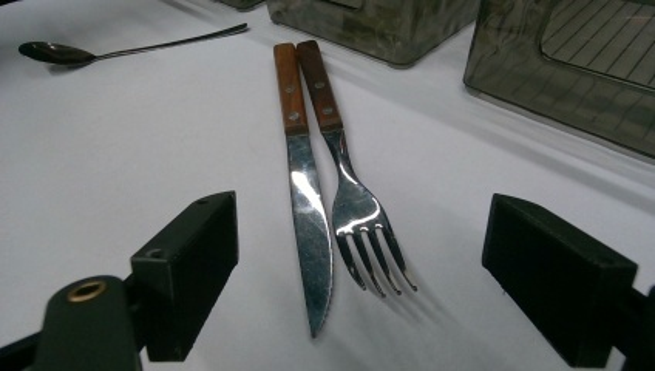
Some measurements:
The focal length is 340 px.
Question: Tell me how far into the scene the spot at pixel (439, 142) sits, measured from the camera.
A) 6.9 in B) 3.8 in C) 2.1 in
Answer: A)

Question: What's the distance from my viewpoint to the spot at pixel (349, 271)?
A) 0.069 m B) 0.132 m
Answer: B)

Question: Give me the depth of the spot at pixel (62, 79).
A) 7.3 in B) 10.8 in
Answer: B)

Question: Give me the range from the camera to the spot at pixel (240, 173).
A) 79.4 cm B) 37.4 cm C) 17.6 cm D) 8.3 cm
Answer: C)

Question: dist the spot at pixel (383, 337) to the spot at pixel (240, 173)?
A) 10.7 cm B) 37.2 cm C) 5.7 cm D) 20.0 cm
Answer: A)

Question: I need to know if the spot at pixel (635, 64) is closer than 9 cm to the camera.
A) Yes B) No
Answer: B)

